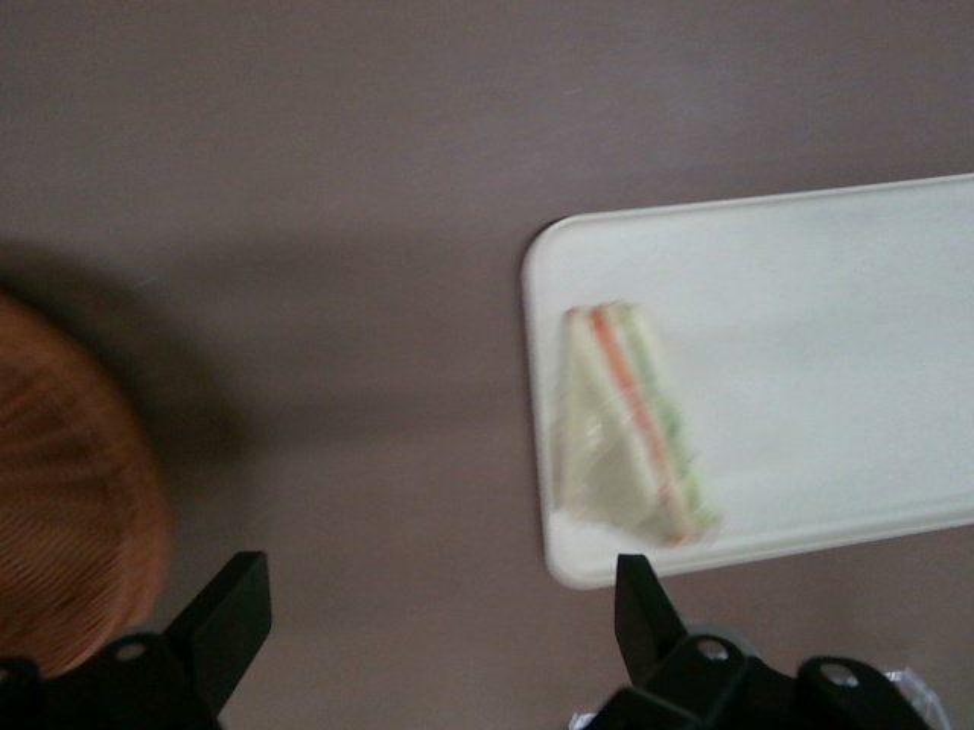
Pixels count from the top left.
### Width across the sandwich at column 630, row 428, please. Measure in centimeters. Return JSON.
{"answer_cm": 9.2}

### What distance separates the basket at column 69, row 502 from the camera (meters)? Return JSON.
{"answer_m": 0.355}

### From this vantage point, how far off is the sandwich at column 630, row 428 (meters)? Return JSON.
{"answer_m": 0.394}

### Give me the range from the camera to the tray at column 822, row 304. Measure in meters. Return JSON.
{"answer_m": 0.398}

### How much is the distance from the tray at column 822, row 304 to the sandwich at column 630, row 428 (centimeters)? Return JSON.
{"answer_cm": 15.6}

